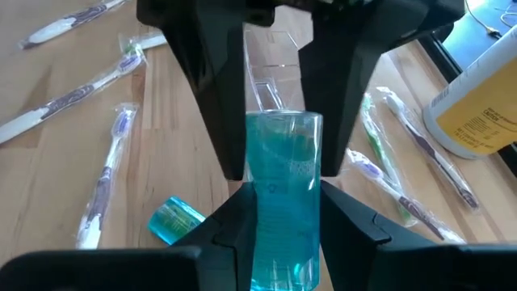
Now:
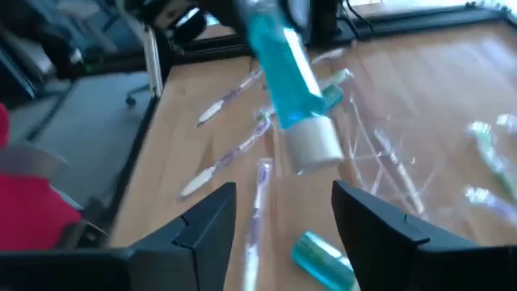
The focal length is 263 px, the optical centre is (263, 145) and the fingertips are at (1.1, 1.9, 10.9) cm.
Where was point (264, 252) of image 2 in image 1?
[112, 225]
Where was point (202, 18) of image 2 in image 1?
out of view
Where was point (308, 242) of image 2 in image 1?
[172, 210]
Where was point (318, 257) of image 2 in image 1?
[183, 227]
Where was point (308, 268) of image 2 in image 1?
[168, 241]
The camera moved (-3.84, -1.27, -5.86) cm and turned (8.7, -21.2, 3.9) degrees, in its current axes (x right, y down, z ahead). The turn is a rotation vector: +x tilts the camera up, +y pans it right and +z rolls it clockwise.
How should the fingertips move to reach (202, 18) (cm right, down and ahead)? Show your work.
Match in image 1: out of view, so can't triangulate
Depth by eye ~ 21.1 cm
Right of the camera = (x - centre x) * depth / focal length = (202 - 263) * 21.1 / 263 = -4.9 cm
Down from the camera = (y - centre y) * depth / focal length = (18 - 145) * 21.1 / 263 = -10.2 cm
From the fingertips = (right, down, depth) - fingertips = (-4.9, -10.2, 21.1) - (1.1, 1.9, 10.9) = (-6.0, -12.1, 10.2) cm
If I closed now, would that point be between the fingertips? no
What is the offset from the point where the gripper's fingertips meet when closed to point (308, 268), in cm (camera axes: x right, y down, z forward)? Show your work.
Match in image 1: (168, 241)
Lens distortion: small
Corrected for the turn = (168, 241) rotated by (-8.7, 21.2, -3.9) degrees = (274, 285)
Shift in x = 274 - 308 = -34 px
Pixels from centre = 274 - 263 = 11 px
Depth = (focal length * move right - pixels from centre * move ahead) / shift = (263 * (-3.84) - 11 * (-5.86)) / (-34) = (-1009.92 - (-64.46)) / (-34) = -945.46 / (-34) = 27.8 cm
Right of the camera ~ 4.8 cm
Down from the camera ~ 13.2 cm
From the fingertips = (right, down, depth) - fingertips = (4.8, 13.2, 27.8) - (1.1, 1.9, 10.9) = (3.7, 11.3, 16.9) cm
If I closed now, would that point be between the fingertips? no
